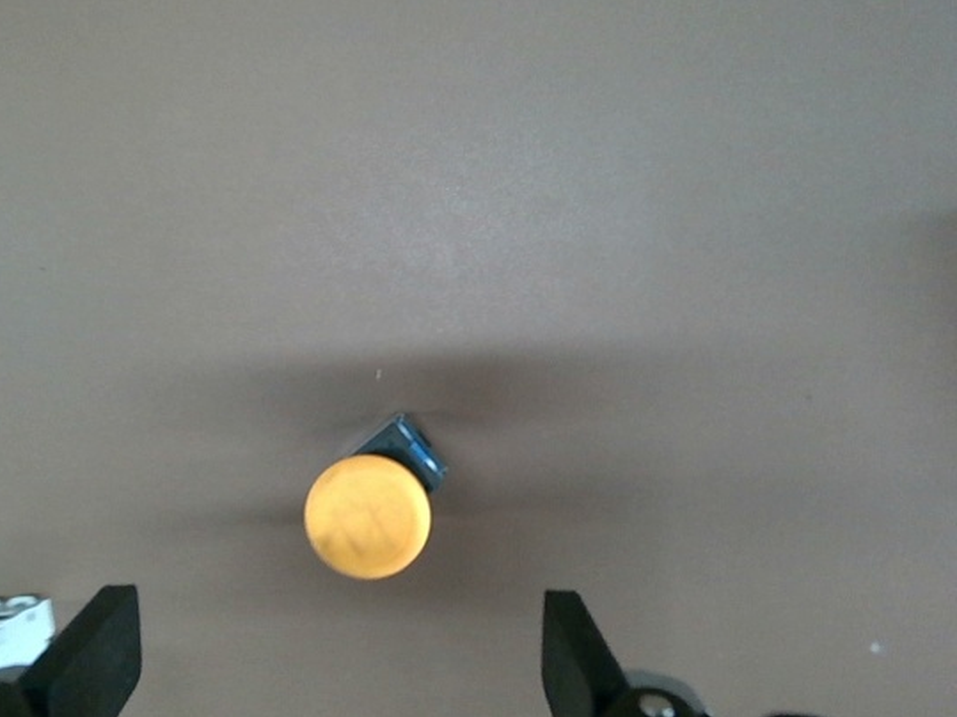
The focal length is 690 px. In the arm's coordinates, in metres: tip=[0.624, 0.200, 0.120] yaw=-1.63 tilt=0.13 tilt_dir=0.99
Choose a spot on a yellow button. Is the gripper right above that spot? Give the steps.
Yellow button: pixel (366, 506)
Going straight down, the gripper lands at: (374, 544)
Gap right in the image ≈ -0.002 m
Gap up in the image ≈ 0.012 m
Image right, in the arm's axes = (cos(yaw), sin(yaw)) = (cos(-1.63), sin(-1.63)) = (-0.059, -0.998)
Image up, in the arm's axes = (-sin(yaw), cos(yaw)) = (0.998, -0.059)
Move = gap right · image right + gap up · image up = -0.002 · (-0.059, -0.998) + 0.012 · (0.998, -0.059) = (0.012, 0.001) m
Target = tip + move = (0.624, 0.200) + (0.012, 0.001) = (0.636, 0.201) m
Distance to move = √(0.012² + 0.001²) = 0.012 m
Lined up (within 0.02 m)? 0.012 < 0.02, so yes
